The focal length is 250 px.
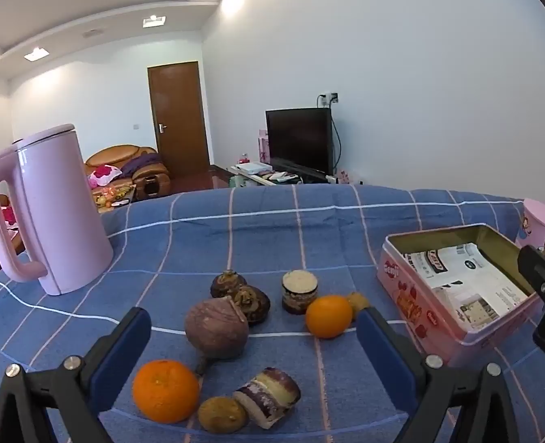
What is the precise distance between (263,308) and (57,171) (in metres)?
0.289

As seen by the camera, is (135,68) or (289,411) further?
(135,68)

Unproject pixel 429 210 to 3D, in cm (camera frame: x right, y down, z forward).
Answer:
(23.5, -2.1, 31.8)

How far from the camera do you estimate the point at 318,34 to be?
140.0 cm

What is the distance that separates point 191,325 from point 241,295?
0.186ft

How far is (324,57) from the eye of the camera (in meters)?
1.445

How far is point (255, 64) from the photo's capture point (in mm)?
2250

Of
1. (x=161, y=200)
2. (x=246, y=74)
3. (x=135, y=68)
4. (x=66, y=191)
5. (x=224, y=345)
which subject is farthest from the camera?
(x=135, y=68)

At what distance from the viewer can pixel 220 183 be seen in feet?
11.627

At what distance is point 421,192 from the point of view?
0.340 metres

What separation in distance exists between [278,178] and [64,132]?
5.489ft

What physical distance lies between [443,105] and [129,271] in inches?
52.62

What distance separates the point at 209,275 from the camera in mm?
277

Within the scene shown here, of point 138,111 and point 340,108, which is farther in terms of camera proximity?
point 138,111

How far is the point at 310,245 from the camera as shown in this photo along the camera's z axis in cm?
30.8

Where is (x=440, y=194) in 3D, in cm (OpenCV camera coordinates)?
(27.6, -4.9, 33.7)

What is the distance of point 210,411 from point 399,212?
326mm

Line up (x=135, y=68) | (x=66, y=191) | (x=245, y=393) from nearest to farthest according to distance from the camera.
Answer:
(x=245, y=393) → (x=66, y=191) → (x=135, y=68)

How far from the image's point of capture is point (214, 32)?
288.9 cm

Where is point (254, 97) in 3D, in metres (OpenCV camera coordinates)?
(-0.169, -1.339, 2.434)

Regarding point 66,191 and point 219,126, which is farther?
point 219,126

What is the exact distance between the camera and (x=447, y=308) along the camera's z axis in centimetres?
14.4

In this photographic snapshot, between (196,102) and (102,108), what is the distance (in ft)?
5.391
